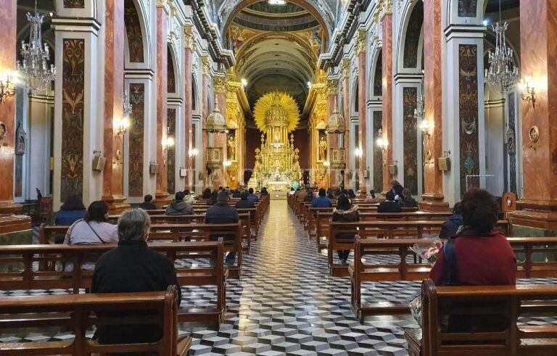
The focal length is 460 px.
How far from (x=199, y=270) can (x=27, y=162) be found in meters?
13.5

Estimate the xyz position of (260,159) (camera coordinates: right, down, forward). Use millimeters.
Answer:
(-1546, -1576, 38125)

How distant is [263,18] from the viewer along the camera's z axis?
104 ft

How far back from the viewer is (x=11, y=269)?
20.7 feet

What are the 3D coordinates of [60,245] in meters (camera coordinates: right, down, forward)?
(-2.12, 0.66, 4.44)

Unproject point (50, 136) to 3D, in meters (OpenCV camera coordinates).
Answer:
(-8.20, -1.49, 16.39)

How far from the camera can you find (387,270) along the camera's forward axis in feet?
15.7

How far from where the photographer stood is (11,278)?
181 inches

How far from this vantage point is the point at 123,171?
11883 millimetres

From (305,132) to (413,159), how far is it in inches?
1288

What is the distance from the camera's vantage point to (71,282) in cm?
450

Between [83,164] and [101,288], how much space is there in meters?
6.46

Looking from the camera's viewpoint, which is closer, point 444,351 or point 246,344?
point 444,351

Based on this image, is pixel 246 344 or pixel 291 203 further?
pixel 291 203

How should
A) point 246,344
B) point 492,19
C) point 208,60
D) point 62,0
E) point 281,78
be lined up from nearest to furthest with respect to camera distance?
point 246,344 < point 62,0 < point 492,19 < point 208,60 < point 281,78

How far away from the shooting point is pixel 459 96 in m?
9.36

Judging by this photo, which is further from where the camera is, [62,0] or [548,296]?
[62,0]

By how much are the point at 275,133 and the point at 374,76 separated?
23009 millimetres

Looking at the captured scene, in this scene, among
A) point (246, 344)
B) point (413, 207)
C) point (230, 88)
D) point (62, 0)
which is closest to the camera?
point (246, 344)

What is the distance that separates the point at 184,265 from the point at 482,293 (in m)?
5.68

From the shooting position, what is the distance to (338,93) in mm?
25797

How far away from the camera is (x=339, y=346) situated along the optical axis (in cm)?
377

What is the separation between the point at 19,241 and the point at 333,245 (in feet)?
14.5
